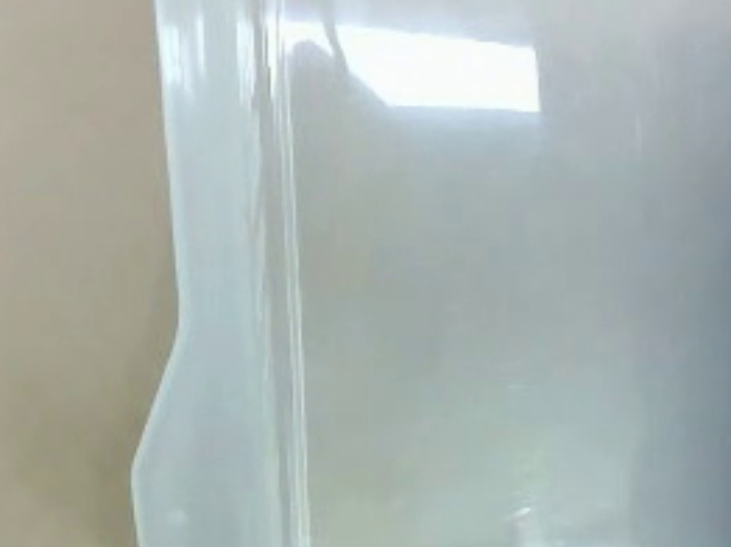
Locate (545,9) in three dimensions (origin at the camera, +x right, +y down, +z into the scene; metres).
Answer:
(0.033, -0.047, 0.176)

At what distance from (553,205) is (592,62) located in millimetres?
27

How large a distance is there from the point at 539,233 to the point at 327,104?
46mm

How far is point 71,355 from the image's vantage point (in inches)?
7.90

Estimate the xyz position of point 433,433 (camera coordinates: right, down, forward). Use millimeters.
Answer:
(14, 31, 195)

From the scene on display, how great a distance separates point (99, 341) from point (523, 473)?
0.09m

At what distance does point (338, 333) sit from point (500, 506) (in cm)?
5.0

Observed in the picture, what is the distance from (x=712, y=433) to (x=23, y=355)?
0.14 metres

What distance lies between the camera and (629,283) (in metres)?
0.19

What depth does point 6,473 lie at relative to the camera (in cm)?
20.7

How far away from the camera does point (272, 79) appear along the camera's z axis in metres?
0.17

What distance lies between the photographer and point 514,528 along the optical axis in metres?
0.20

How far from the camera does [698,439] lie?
0.20 meters

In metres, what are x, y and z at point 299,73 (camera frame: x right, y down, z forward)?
(-0.011, -0.035, 0.175)

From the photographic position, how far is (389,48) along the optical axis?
175 millimetres

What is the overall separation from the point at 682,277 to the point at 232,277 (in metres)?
0.12

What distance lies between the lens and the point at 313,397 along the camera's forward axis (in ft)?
0.63

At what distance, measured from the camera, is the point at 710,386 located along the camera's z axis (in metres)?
0.20
